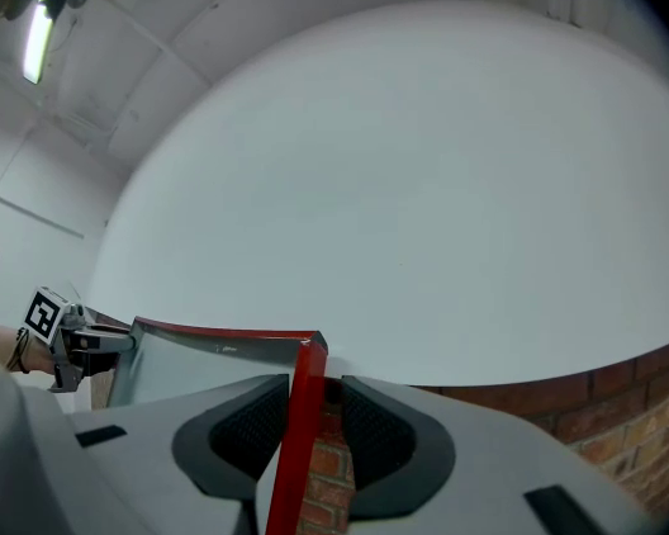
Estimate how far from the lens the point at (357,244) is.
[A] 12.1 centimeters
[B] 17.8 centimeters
B

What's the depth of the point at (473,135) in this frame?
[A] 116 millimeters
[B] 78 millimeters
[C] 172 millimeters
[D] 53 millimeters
C

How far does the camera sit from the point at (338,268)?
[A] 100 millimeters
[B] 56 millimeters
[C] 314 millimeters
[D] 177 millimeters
D

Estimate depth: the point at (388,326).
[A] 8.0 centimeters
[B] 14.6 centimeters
B

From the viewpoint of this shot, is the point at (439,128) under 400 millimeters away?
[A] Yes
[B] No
A

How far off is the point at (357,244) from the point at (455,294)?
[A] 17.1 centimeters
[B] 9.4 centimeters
B

